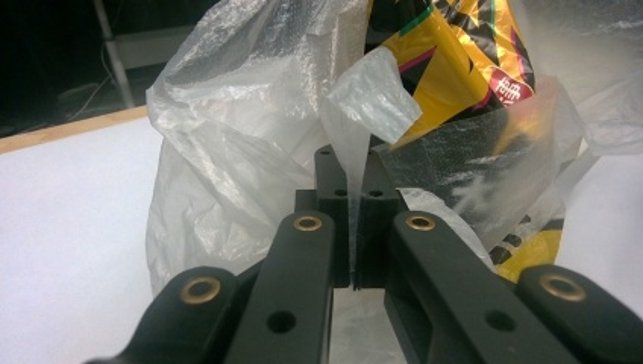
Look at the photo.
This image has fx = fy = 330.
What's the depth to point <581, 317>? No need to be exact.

Approximately 2in

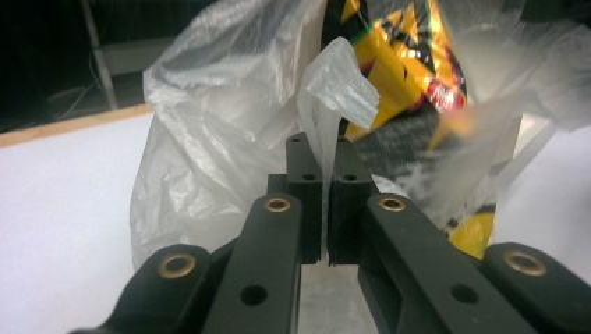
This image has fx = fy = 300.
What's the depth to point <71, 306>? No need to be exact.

Approximately 8in

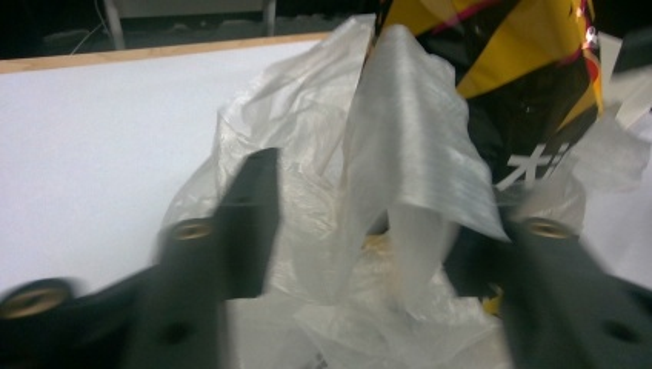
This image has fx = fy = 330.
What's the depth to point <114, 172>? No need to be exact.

Approximately 9in

